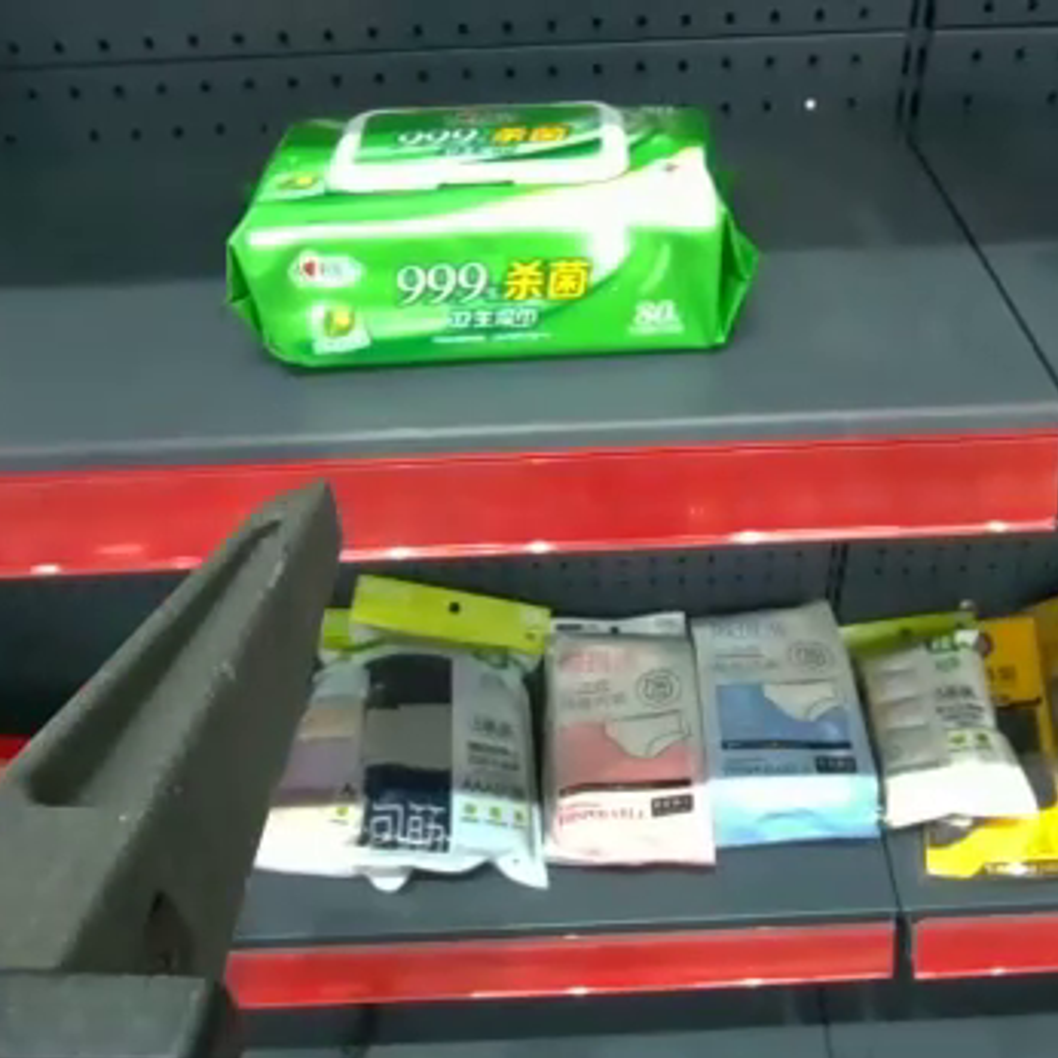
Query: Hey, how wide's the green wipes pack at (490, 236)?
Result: 4.2 in.
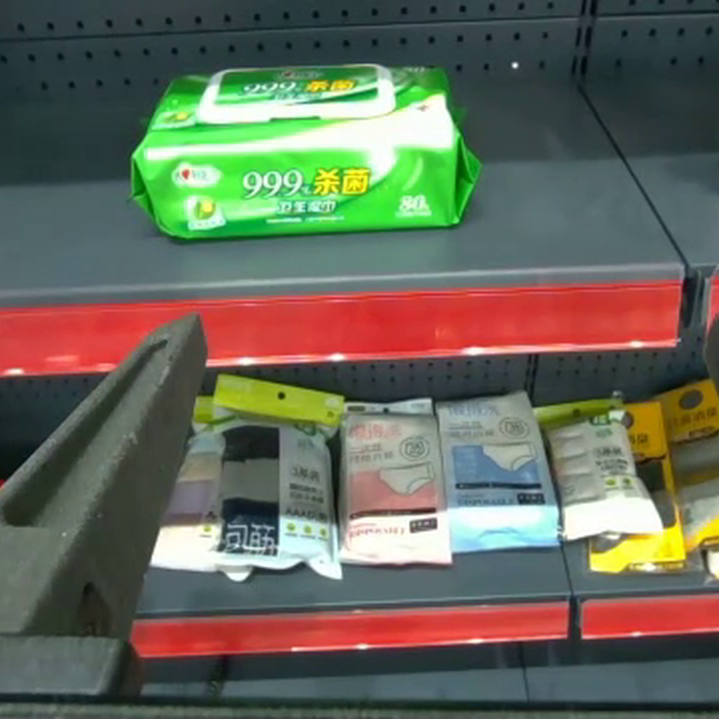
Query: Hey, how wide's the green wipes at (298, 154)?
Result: 4.3 in.
